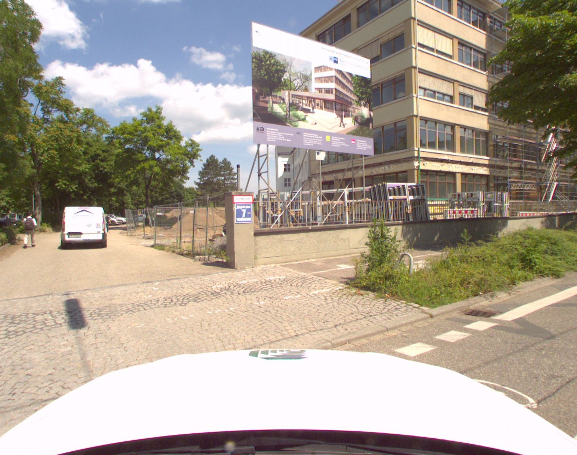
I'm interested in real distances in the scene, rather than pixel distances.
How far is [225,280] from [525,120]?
1286 centimetres

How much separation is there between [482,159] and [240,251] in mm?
31708

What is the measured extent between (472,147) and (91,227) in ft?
106

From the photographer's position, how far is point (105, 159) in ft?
136

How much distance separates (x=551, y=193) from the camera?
1496 inches

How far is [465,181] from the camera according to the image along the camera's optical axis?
106 feet

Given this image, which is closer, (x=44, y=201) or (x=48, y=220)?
(x=48, y=220)

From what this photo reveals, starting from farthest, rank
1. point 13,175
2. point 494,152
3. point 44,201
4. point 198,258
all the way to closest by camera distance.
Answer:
point 494,152 → point 44,201 → point 13,175 → point 198,258

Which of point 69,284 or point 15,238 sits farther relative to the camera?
point 15,238

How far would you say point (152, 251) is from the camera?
14.6m

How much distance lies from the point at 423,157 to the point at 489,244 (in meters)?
20.6

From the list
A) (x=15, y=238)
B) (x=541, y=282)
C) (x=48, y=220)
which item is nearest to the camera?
(x=541, y=282)

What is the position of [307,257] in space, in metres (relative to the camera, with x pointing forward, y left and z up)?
(10.43, -0.53, -0.87)

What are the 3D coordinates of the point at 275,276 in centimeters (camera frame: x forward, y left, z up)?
(805, 31, -110)

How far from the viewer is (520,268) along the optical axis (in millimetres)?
8410

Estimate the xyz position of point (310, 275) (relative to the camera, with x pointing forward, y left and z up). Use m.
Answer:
(8.16, -0.49, -1.09)

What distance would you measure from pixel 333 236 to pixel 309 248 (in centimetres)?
100

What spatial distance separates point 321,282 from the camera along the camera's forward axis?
24.5 feet

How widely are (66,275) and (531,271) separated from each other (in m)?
11.0

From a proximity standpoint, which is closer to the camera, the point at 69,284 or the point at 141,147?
the point at 69,284

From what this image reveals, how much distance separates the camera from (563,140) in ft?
44.4

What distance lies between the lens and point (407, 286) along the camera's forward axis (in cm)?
676

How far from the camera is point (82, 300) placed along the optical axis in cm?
608
